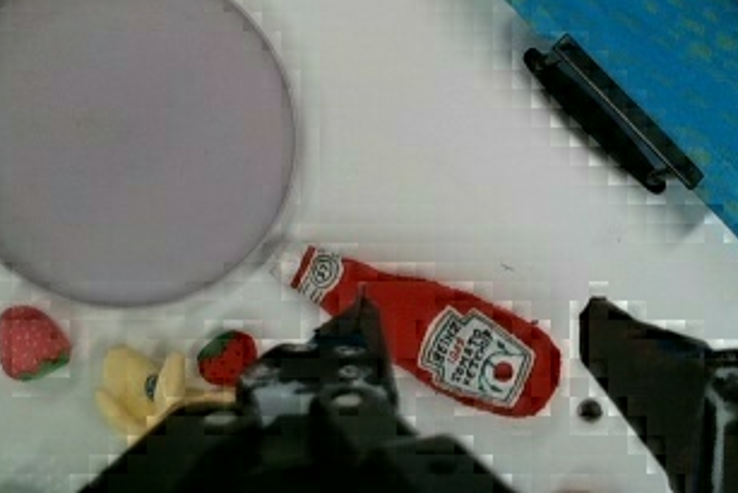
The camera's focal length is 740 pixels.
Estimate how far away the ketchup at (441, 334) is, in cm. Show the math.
Physical span ≈ 20.6 cm
Endpoints: (284, 256), (553, 391)
Apparent span = √((553 - 284)² + (391 - 256)²) = 301 px
Depth = focal length × physical span / apparent span = 740 × 20.6 / 301 = 50.6 cm
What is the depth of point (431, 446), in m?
0.090
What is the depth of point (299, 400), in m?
0.112
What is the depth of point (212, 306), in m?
0.526
